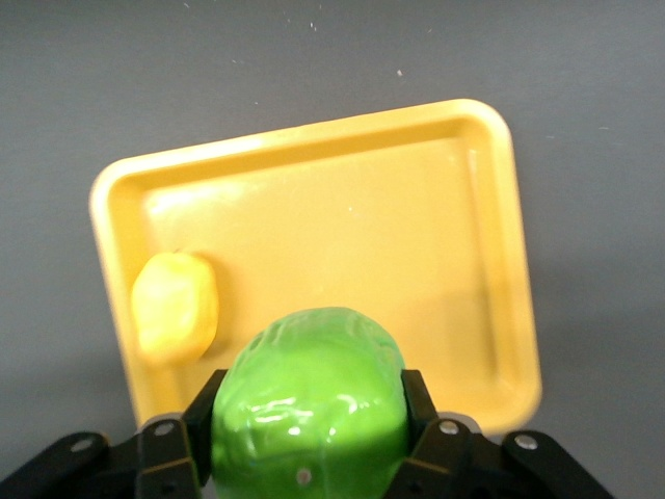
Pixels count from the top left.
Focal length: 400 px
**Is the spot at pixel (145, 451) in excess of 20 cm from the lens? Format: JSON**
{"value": false}

